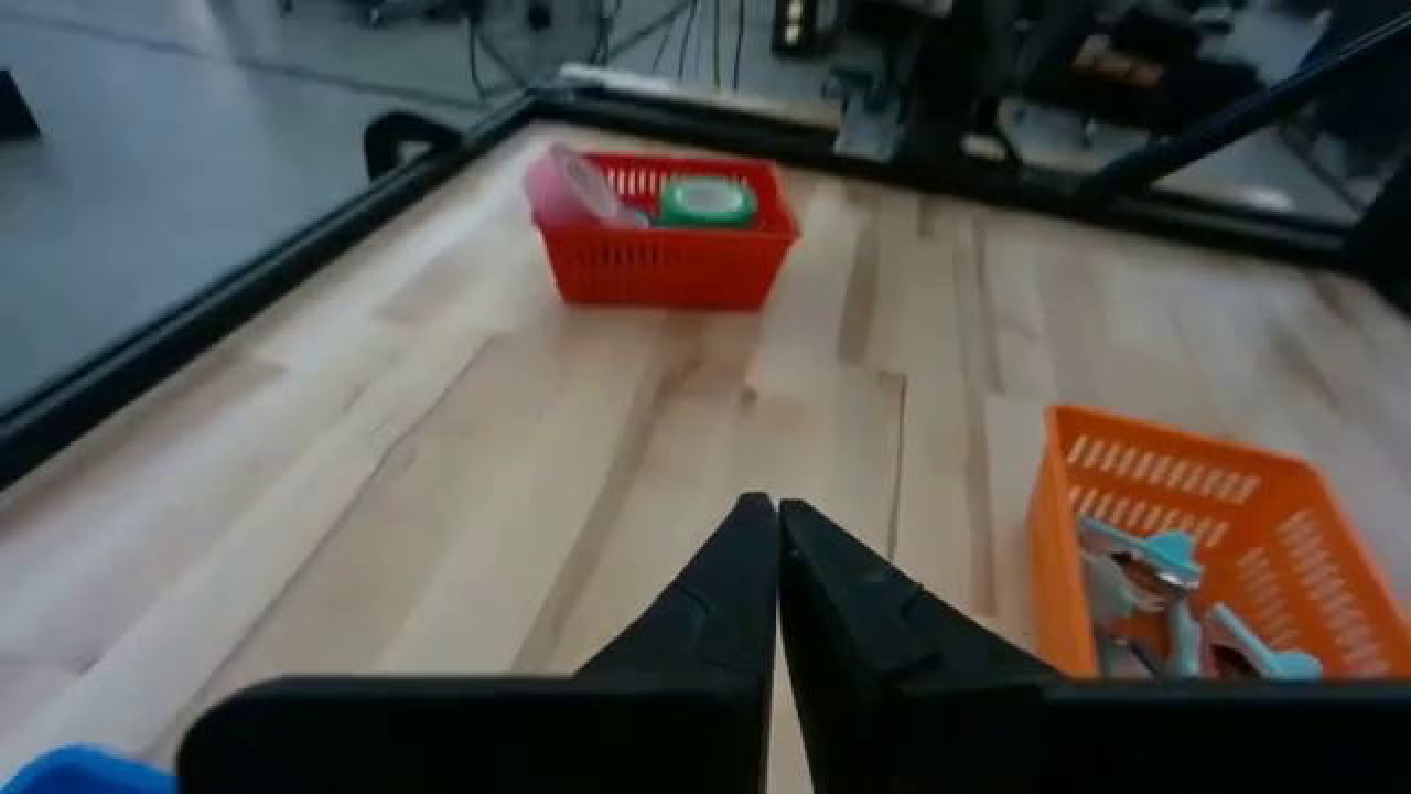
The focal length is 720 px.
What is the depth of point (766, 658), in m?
0.06
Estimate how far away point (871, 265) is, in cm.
51.8
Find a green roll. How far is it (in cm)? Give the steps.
Pixel: (706, 204)
Opposite edges: (660, 202), (757, 202)
Apparent size = 757 − 660 = 97 px
Actual size ≈ 6.2 cm
Depth = focal length × actual size / apparent size = 720 × 6.2 / 97 = 46.0 cm
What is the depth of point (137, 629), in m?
0.26
